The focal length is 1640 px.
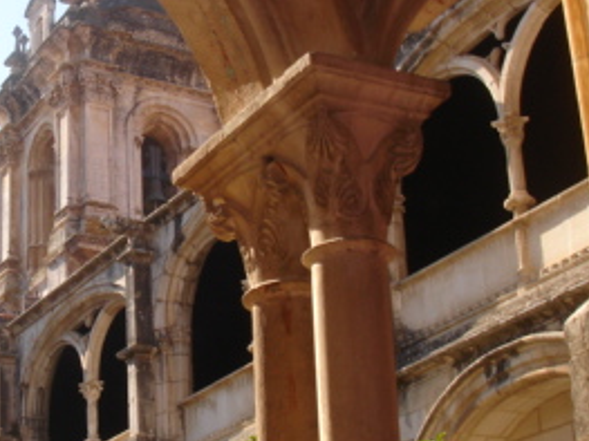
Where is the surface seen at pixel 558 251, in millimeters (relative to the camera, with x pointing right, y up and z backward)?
(2235, -269, -14183)

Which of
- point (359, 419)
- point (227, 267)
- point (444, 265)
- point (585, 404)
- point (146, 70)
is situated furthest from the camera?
point (146, 70)

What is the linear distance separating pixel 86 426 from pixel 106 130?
32.7ft

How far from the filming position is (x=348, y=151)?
4.78 metres

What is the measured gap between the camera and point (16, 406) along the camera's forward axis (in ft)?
77.3

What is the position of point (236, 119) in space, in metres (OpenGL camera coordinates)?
(-0.18, 0.31, -5.05)

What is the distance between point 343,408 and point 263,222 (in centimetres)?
74

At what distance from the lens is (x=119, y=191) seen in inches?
1273

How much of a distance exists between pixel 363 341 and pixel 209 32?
118 centimetres

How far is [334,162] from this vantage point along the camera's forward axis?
4766 mm

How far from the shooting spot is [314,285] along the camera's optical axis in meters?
4.70

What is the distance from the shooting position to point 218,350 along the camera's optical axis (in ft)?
67.5

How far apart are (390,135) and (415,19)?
48cm

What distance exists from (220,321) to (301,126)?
16014mm

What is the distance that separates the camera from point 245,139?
5005 millimetres

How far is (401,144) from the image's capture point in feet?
16.1

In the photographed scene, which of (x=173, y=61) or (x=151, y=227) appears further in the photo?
(x=173, y=61)

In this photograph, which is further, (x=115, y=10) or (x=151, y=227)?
(x=115, y=10)

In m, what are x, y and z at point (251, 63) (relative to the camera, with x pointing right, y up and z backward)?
(-0.13, 0.48, -5.07)

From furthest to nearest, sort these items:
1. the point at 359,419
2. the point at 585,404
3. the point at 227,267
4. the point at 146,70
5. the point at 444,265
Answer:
the point at 146,70 → the point at 227,267 → the point at 444,265 → the point at 585,404 → the point at 359,419

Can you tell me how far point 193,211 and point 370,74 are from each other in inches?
585

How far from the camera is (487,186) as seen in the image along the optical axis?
1846cm

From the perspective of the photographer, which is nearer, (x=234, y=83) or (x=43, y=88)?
(x=234, y=83)
